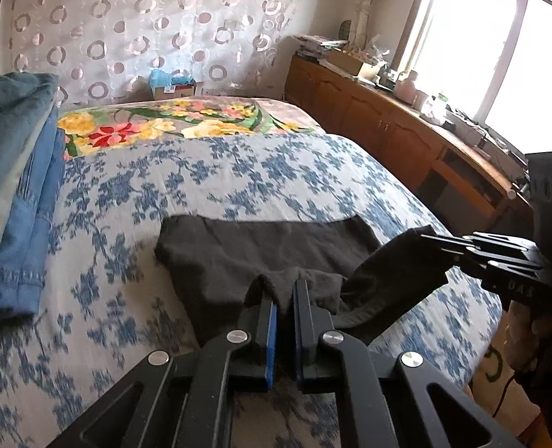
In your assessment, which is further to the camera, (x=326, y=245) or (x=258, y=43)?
(x=258, y=43)

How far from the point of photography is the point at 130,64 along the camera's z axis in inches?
51.34

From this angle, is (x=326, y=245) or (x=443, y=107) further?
(x=443, y=107)

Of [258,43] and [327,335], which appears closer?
[327,335]

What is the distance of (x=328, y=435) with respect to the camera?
0.13 meters

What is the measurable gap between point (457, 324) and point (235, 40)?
6.718 ft

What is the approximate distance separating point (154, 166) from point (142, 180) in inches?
1.27

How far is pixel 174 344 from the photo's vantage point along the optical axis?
0.16 m

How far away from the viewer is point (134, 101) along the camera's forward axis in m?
1.50

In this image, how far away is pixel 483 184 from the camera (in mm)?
960

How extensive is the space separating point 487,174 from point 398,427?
51.62 inches

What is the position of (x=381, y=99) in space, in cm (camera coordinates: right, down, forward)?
(63.4, -76.3, 132.6)

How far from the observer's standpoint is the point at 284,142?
1.406ft

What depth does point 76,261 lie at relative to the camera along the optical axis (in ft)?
0.60

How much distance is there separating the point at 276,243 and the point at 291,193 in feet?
0.33

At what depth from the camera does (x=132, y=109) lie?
94.1cm

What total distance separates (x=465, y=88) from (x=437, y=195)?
80.6cm

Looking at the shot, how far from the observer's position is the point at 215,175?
0.32 metres

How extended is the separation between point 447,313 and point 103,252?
373 mm

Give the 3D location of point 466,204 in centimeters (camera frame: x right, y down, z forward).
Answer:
(115.7, -12.3, 123.7)

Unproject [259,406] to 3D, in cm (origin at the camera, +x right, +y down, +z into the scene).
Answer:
(-1.3, 12.6, 14.3)

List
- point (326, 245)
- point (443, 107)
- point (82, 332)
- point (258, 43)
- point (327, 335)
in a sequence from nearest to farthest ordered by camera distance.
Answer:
point (327, 335) < point (82, 332) < point (326, 245) < point (443, 107) < point (258, 43)

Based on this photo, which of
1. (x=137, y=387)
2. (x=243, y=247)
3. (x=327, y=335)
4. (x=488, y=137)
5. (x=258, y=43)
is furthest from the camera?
(x=258, y=43)
